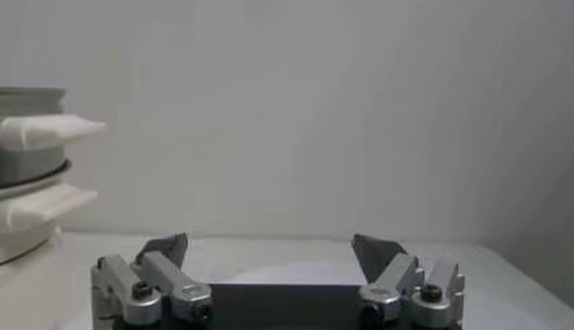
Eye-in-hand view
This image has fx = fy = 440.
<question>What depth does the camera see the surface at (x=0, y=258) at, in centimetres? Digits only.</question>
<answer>30.0</answer>
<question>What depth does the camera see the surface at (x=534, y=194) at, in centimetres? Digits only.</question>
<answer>66.1</answer>
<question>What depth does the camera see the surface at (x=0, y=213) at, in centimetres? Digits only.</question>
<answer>28.6</answer>
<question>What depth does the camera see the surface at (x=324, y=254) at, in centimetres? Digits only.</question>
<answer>60.4</answer>
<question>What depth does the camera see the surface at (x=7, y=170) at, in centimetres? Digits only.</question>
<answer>29.6</answer>
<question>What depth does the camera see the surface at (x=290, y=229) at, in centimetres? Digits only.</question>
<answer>66.1</answer>
